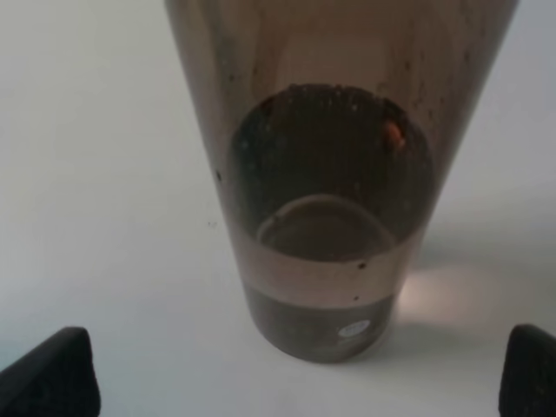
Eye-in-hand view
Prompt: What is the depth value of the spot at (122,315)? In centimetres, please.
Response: 22.9

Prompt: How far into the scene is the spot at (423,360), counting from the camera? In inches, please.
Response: 8.5

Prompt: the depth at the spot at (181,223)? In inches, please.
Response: 9.9

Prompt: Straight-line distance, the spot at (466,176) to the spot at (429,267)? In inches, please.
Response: 2.2

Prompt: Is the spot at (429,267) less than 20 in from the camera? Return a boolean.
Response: True

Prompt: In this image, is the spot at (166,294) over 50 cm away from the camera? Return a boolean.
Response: False

